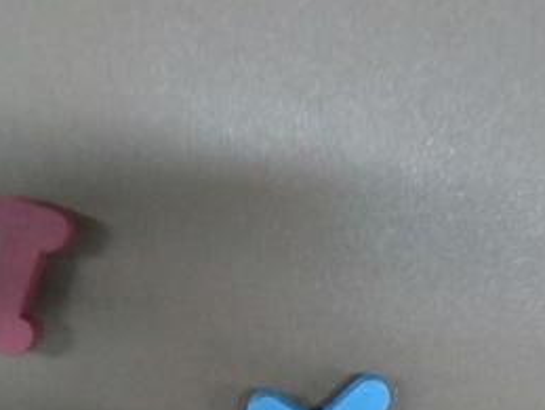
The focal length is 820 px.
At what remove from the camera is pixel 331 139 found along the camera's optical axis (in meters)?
0.18

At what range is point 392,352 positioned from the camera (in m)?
0.18

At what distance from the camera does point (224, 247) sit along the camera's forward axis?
18.0cm

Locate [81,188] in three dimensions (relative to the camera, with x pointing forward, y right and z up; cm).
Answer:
(18.0, -4.0, 0.3)

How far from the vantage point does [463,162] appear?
180 millimetres

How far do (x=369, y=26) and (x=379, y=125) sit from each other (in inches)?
0.84

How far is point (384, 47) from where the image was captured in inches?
7.06

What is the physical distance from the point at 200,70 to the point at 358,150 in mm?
38

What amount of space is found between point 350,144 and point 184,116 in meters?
0.04

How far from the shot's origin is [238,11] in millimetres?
179

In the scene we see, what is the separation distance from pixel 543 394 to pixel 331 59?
0.09 m

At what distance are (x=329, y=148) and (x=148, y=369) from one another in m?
0.06

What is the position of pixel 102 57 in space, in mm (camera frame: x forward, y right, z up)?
(180, -35, 31)

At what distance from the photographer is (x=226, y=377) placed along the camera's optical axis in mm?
181

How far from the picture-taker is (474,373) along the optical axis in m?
0.18

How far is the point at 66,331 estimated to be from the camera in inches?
7.11

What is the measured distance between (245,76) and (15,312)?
0.07 m

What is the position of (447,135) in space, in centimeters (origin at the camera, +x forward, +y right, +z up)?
(18.0, 3.9, 1.5)
